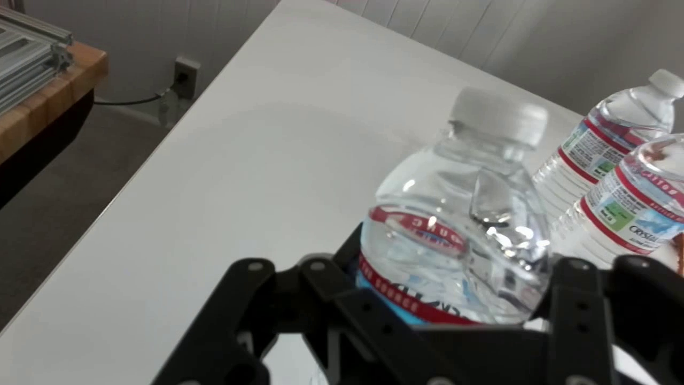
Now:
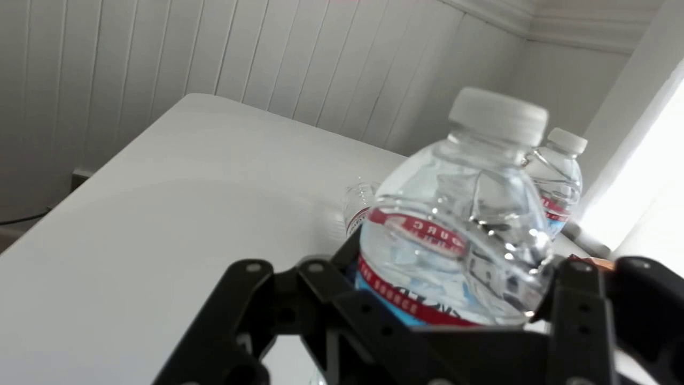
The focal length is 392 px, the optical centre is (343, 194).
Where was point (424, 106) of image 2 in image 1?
[542, 21]
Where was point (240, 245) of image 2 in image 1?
[328, 182]
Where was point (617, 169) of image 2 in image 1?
out of view
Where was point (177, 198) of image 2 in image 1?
[273, 126]
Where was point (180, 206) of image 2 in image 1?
[275, 134]
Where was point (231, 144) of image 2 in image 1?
[325, 62]
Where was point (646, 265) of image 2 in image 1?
on the gripper
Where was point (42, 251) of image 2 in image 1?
[163, 174]
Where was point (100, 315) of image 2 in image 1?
[210, 242]
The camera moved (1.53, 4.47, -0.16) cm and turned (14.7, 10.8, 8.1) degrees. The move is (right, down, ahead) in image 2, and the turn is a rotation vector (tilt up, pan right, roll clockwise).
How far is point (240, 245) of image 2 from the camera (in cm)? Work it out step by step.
In image 1: (328, 182)
Lens distortion: small
With the camera's turn undone = (328, 182) rotated by (-14.7, -10.8, -8.1) degrees = (257, 293)
Shift in y = 293 - 245 = 48 px
Pixels from centre = 293 - 194 = 99 px
Depth = (focal length * move down - pixels from centre * move ahead) / shift = (392 * 4.47 - 99 * (-0.16)) / 48 = (1752.24 - (-15.84)) / 48 = 1768.08 / 48 = 36.8 cm
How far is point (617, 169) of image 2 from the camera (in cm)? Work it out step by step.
In image 1: out of view, so can't triangulate
Estimated depth ~ 83.4 cm
